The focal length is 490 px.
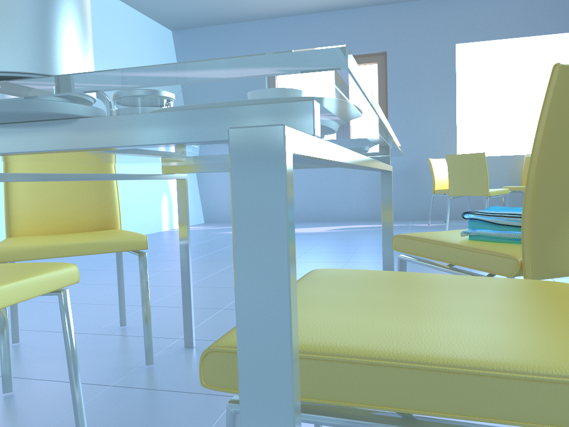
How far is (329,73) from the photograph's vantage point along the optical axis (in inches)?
10.0

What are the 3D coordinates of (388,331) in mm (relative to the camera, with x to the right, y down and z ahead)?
(97, 110, 459)

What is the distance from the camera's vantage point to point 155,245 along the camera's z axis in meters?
4.25

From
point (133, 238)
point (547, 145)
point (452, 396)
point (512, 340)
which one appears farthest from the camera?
point (133, 238)

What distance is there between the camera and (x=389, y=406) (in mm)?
399

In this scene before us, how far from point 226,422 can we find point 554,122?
73 cm

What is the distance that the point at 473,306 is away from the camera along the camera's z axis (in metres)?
0.56

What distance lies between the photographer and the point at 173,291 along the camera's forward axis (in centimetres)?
242

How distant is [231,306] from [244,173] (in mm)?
1882

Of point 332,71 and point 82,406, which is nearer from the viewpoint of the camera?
point 332,71

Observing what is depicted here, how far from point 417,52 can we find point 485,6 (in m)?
0.84

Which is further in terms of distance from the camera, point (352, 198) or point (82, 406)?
point (352, 198)

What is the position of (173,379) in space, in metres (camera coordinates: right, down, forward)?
(-0.30, 0.45, 1.33)

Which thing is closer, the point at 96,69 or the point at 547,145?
the point at 547,145

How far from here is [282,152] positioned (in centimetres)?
26

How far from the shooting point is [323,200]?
603 cm

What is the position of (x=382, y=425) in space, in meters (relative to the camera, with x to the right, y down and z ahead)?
(0.08, 0.17, 0.40)

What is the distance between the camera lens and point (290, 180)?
265 millimetres

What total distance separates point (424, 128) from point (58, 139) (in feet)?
18.5

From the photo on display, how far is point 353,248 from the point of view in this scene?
3680 mm

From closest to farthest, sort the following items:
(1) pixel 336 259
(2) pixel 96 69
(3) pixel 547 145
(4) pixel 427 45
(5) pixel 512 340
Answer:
(5) pixel 512 340 < (3) pixel 547 145 < (1) pixel 336 259 < (2) pixel 96 69 < (4) pixel 427 45

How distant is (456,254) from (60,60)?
2.84 ft

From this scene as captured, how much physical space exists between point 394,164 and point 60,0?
5609mm
